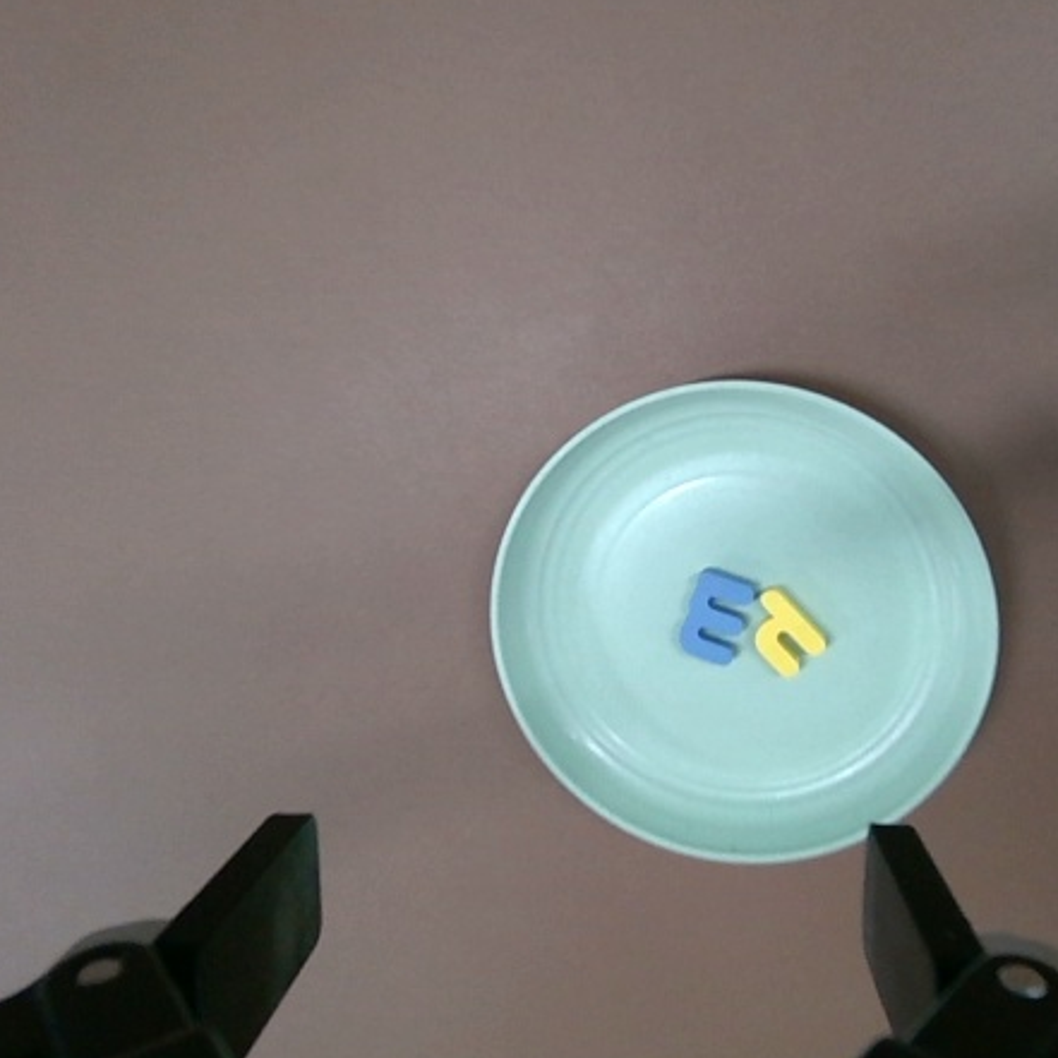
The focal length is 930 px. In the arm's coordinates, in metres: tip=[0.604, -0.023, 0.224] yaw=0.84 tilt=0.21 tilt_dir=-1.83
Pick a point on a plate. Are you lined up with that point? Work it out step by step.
Plate: at (598, 747)
Where the gripper would land: (728, 571)
Offset right in the picture ≈ -0.056 m
Offset up in the picture ≈ -0.078 m
Picture right, in the arm's axes = (cos(yaw), sin(yaw)) = (cos(0.84), sin(0.84)) = (0.667, 0.745)
Picture up, in the arm's axes = (-sin(yaw), cos(yaw)) = (-0.745, 0.667)
Move = offset right × picture right + offset up × picture up = -0.056 × (0.667, 0.745) + (-0.078) × (-0.745, 0.667) = (0.021, -0.094) m
Target = tip + move = (0.604, -0.023) + (0.021, -0.094) = (0.625, -0.117) m
Distance to move = √(0.021² + (-0.094)²) = 0.096 m
Lined up (within 0.02 m)? 0.096 ≥ 0.02, so no
